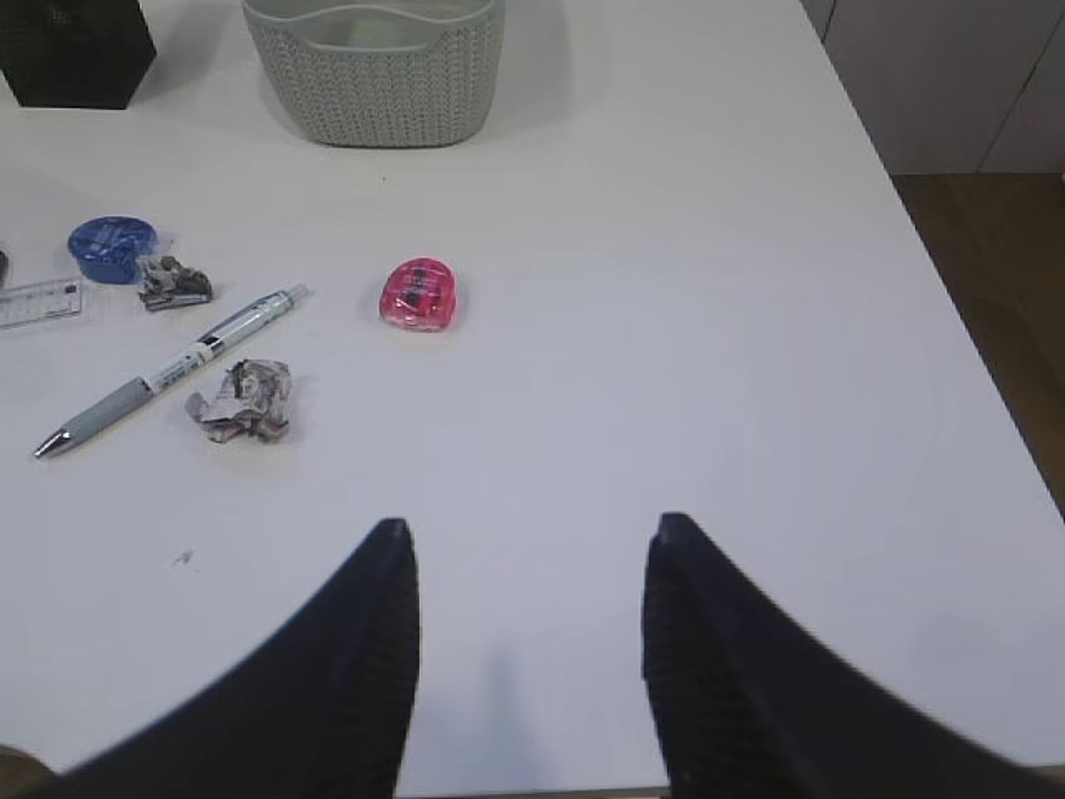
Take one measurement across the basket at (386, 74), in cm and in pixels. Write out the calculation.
True size ≈ 13.5 cm
Opposite edges: (267, 74), (495, 74)
Size in the image = 495 - 267 = 228 px
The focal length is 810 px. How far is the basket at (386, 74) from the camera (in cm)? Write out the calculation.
Distance = focal length × true size / size in the image = 810 × 13.5 / 228 = 48.0 cm
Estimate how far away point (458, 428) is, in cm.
39.4
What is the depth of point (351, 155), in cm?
52.5
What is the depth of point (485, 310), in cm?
44.2
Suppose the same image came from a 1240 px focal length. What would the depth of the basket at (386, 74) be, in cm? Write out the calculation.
Distance = focal length × true size / size in the image = 1240 × 13.5 / 228 = 73.4 cm
